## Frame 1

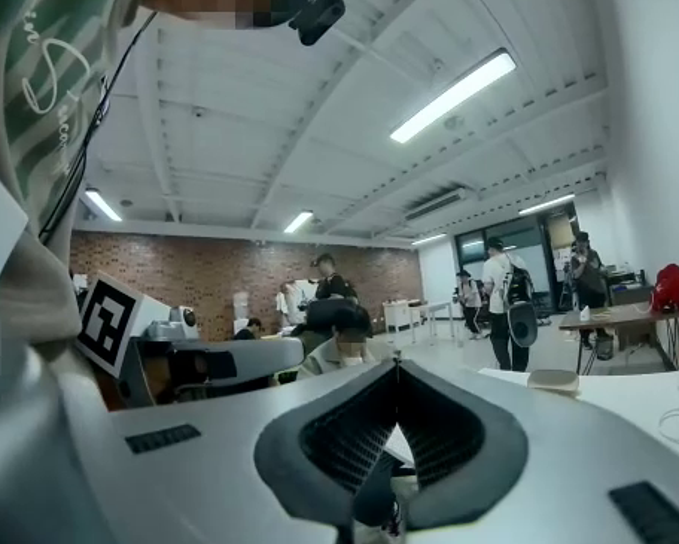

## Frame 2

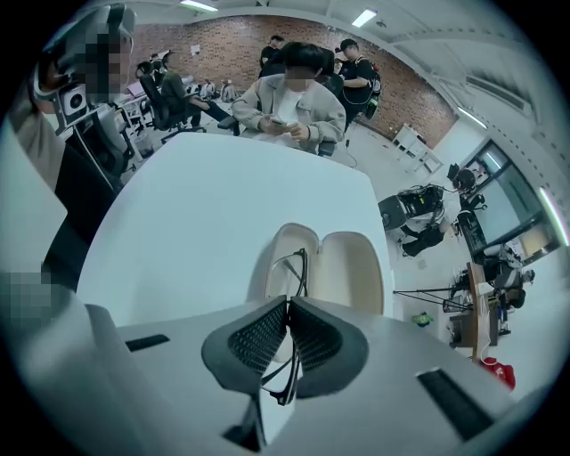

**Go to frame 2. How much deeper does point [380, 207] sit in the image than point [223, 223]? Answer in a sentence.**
Measured from the camera, point [380, 207] sits behind point [223, 223] by 3.4 ft.

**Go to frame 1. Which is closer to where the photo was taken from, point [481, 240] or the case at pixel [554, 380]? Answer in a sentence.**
Between point [481, 240] and the case at pixel [554, 380], the one more in the foreground is the case at pixel [554, 380].

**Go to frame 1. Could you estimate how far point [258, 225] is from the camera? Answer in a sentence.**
The z-distance from the camera to point [258, 225] is 16.2 ft.

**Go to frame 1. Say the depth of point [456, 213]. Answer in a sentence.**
Judging by eye, point [456, 213] is 14.8 ft from the camera.

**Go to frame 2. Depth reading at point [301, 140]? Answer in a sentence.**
The range from the camera to point [301, 140] is 2.0 ft.

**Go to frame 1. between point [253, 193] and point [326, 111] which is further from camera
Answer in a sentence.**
Of point [253, 193] and point [326, 111], the one farther from the camera is point [253, 193].

